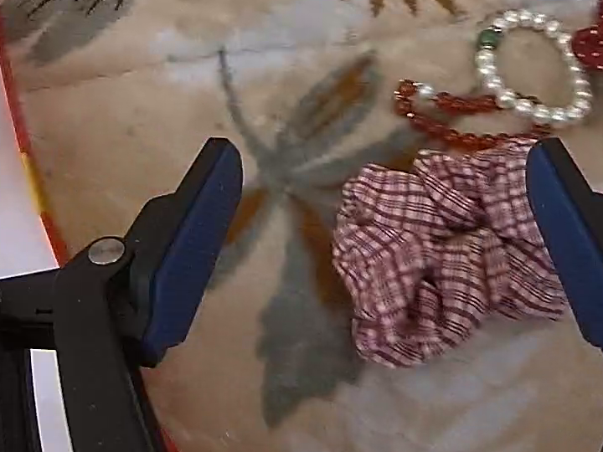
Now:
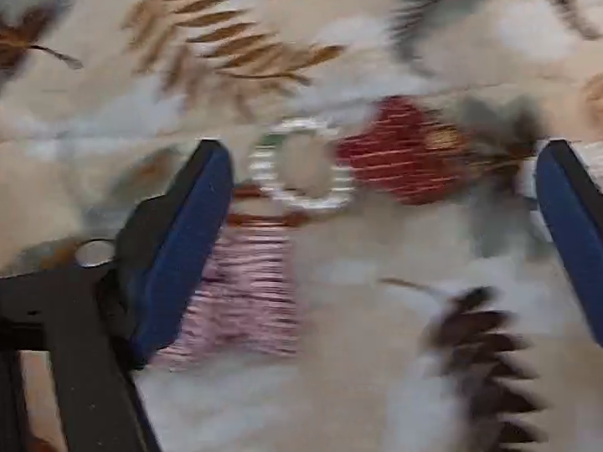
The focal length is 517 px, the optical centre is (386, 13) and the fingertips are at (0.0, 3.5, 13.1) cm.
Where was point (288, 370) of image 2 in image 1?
[555, 334]
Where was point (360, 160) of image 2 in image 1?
[602, 56]
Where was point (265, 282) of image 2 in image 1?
[530, 221]
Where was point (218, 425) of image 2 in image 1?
[472, 422]
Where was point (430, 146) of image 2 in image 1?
out of view
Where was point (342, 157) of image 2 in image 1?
[578, 54]
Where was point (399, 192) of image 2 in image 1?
out of view
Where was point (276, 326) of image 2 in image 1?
[547, 280]
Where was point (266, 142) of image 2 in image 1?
[484, 42]
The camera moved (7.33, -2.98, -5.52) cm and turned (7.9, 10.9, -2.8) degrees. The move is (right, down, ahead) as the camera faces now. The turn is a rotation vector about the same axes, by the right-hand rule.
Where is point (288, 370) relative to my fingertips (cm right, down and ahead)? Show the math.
Same point in image 1: (555, 334)
Lens distortion: too large to triangulate
Estimated depth ≈ 20.2 cm
Right of the camera ≈ -4.7 cm
Down from the camera ≈ 17.2 cm
Offset = (right, down, depth) − fingertips = (-4.7, 17.2, 20.2) − (0.0, 3.5, 13.1) = (-4.7, 13.7, 7.1) cm
Between the fingers? no
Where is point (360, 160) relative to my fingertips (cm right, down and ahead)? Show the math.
Same point in image 1: (602, 56)
Lens distortion: too large to triangulate
Estimated depth ≈ 29.3 cm
Right of the camera ≈ -1.5 cm
Down from the camera ≈ 8.6 cm
Offset = (right, down, depth) − fingertips = (-1.5, 8.6, 29.3) − (0.0, 3.5, 13.1) = (-1.5, 5.1, 16.2) cm
Between the fingers? no
